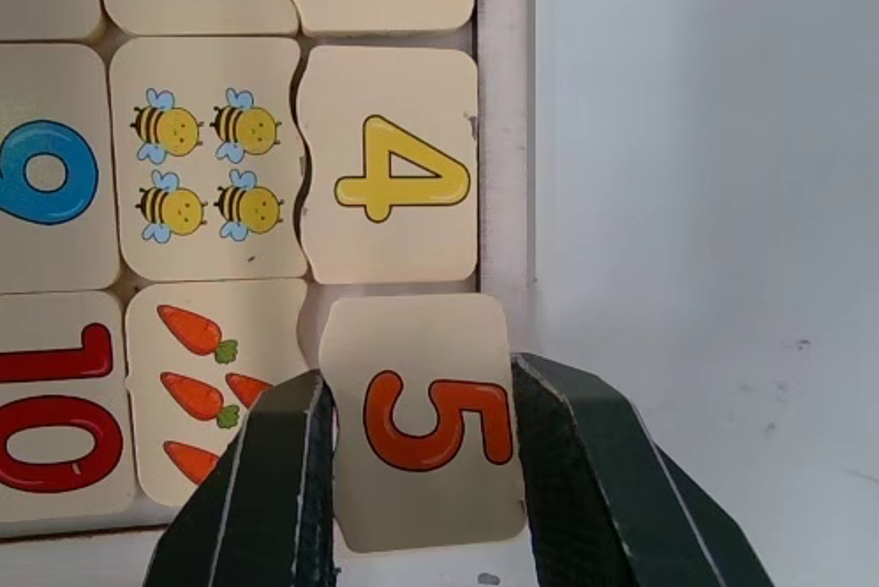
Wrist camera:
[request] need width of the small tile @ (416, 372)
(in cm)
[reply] about 2.4 cm
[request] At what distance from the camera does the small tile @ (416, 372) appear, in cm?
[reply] about 9.6 cm
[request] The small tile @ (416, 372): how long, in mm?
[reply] about 35 mm
